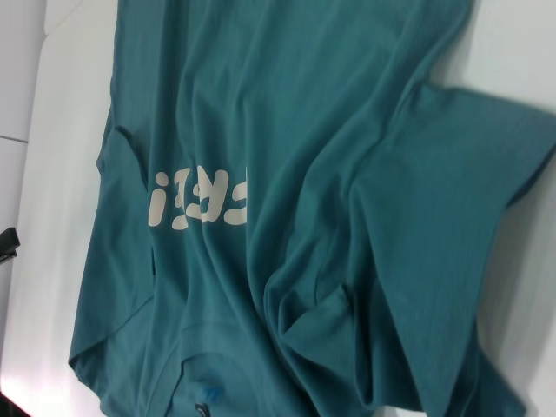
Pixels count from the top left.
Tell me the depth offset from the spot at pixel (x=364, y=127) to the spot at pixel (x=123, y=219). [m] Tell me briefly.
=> Roughly 0.243 metres farther from the camera.
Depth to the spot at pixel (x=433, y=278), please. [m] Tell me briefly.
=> Roughly 0.251 metres.
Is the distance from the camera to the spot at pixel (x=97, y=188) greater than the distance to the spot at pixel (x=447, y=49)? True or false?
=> true
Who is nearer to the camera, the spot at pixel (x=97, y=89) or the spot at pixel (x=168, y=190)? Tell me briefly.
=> The spot at pixel (x=168, y=190), by the look of it.
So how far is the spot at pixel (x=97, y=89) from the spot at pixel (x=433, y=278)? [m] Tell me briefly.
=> Around 0.571 metres, point to point.
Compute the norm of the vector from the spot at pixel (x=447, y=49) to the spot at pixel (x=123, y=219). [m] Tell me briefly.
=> Close to 0.381 metres.
